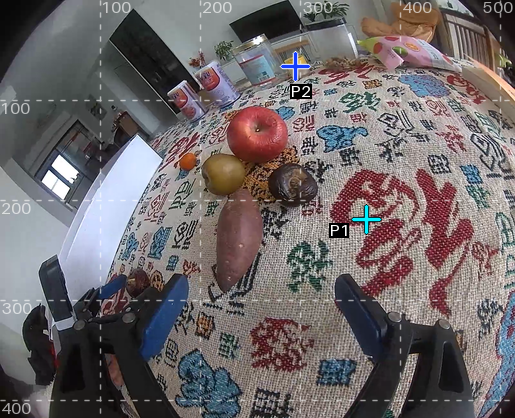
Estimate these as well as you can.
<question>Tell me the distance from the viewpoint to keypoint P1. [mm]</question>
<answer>The depth is 134 millimeters.</answer>
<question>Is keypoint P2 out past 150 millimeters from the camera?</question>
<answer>Yep</answer>
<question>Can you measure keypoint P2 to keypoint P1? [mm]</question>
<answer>I'd say 369 millimeters.</answer>
